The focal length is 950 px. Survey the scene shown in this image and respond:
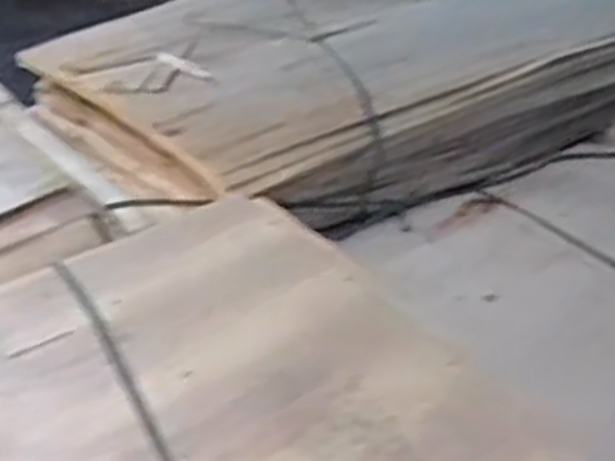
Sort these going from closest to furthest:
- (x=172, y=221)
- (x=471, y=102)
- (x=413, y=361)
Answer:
(x=413, y=361) → (x=172, y=221) → (x=471, y=102)

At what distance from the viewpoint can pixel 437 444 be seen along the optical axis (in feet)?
2.606

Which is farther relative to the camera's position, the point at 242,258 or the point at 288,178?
the point at 288,178

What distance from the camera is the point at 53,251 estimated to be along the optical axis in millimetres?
1026

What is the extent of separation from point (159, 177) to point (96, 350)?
56.8 centimetres

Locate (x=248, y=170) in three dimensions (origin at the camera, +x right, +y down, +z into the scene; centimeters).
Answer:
(-7.8, -7.8, 125.2)

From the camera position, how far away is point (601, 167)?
1456mm

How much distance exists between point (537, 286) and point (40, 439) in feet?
2.101

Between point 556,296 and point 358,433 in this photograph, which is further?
point 556,296

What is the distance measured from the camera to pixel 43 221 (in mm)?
1086

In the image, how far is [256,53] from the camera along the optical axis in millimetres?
1533

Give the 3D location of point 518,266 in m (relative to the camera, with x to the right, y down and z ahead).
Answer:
(0.257, 0.045, 1.202)

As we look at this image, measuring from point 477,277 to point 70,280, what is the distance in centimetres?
50.1

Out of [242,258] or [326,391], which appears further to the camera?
[242,258]

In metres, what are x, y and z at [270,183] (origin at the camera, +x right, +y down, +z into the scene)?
(-0.050, -0.062, 1.271)

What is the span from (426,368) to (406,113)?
2.097ft

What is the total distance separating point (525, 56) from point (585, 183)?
0.299 m

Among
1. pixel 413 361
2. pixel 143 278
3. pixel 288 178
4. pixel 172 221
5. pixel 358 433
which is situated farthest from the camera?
pixel 288 178

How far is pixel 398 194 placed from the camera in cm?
134.0

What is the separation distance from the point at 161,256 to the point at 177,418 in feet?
0.832

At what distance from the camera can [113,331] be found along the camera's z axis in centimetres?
89.8

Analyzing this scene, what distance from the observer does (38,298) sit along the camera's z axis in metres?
0.937

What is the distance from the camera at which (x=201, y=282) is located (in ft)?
3.183
